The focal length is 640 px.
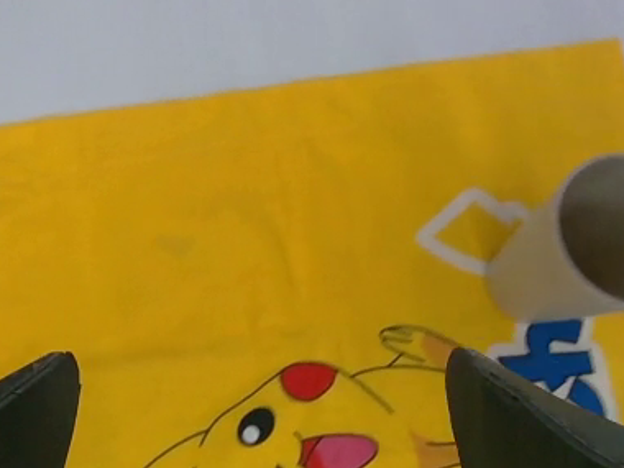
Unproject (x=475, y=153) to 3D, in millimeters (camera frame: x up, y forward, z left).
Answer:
(60, 501, -122)

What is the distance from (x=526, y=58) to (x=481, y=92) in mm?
50

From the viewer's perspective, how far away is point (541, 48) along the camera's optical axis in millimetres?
536

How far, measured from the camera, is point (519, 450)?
10.8 centimetres

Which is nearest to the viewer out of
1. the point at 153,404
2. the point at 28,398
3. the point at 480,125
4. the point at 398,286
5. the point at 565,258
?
the point at 28,398

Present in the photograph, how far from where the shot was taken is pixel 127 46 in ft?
1.616

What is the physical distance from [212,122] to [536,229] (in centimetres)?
24.0

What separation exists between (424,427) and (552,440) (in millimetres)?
360

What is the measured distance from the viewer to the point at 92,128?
0.470 metres

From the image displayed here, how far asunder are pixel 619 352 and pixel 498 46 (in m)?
0.251

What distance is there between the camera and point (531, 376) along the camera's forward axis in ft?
1.503

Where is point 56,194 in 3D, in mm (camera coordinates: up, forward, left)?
(29, 453, 185)

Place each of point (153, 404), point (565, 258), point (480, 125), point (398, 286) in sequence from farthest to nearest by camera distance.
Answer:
point (480, 125)
point (398, 286)
point (153, 404)
point (565, 258)

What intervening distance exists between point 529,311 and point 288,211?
17.9cm

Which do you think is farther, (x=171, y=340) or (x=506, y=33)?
(x=506, y=33)

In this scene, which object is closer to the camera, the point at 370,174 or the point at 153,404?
the point at 153,404

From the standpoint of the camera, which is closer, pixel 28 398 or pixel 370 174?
pixel 28 398

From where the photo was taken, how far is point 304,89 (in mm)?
500

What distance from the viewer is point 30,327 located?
423 millimetres

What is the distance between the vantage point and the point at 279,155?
0.482m

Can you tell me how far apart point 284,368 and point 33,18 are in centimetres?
32.9

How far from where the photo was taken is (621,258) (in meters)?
0.424

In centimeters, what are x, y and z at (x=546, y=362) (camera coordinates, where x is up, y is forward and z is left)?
(-9.1, 46.2, -16.5)
